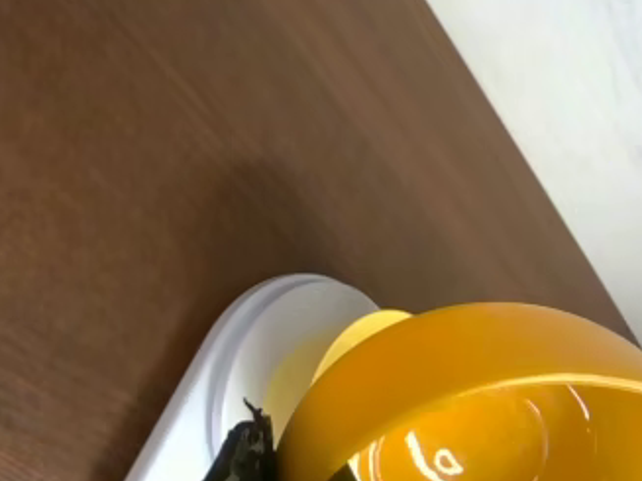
Q1. depth from camera for the scale at (250, 344)
A. 67.4 centimeters
B. 32.0 centimeters
A1. B

Q2. depth from camera for the scoop at (531, 428)
A. 5.4 centimeters
B. 10.0 centimeters
A2. B

Q3. depth from camera for the spot at (171, 450)
A. 29.7 centimeters
B. 16.2 centimeters
A3. A

Q4. depth from camera for the spot at (130, 67)
A. 16.0 centimeters
B. 32.4 centimeters
C. 65.6 centimeters
A4. B

Q5. depth from camera for the spot at (179, 311)
A. 33.3 centimeters
B. 81.1 centimeters
C. 52.0 centimeters
A5. A

Q6. depth from camera for the spot at (311, 478)
A. 1.7 centimeters
B. 7.5 centimeters
C. 3.5 centimeters
D. 0.8 centimeters
A6. B

Q7. How far from the camera would you say the spot at (138, 57) is?
A. 32.8 centimeters
B. 71.3 centimeters
A7. A

